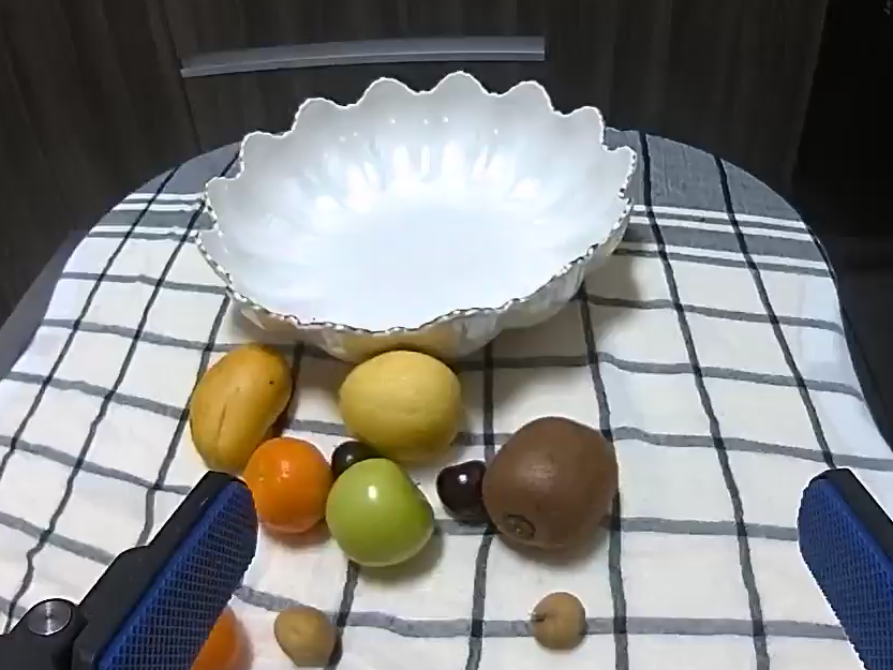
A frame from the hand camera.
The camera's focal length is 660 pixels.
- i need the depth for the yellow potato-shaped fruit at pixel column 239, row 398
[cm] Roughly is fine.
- Approx. 32 cm
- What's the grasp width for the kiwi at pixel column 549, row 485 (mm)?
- Approx. 53 mm
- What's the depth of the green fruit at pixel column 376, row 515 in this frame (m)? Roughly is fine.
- Approx. 0.26 m
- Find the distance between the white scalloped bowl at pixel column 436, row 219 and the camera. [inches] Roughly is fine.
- Approx. 19 in
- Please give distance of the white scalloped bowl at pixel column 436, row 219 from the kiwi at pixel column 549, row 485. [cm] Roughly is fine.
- Approx. 26 cm
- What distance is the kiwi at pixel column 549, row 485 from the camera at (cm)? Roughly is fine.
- Approx. 27 cm
